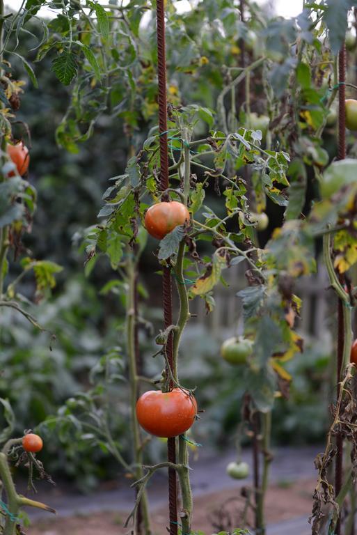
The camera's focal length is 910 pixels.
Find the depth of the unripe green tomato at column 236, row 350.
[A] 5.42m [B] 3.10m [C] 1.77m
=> C
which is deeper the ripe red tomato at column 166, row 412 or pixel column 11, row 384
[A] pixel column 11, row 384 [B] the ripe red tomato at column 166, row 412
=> A
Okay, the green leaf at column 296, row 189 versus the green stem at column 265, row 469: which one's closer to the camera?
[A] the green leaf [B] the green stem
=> A
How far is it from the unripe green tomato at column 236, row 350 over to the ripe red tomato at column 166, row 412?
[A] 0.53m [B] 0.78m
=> A
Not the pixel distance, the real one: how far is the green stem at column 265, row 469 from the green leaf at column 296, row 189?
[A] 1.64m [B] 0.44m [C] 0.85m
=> C
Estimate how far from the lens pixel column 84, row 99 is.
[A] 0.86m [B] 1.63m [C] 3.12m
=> B
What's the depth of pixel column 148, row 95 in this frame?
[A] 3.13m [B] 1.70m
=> B
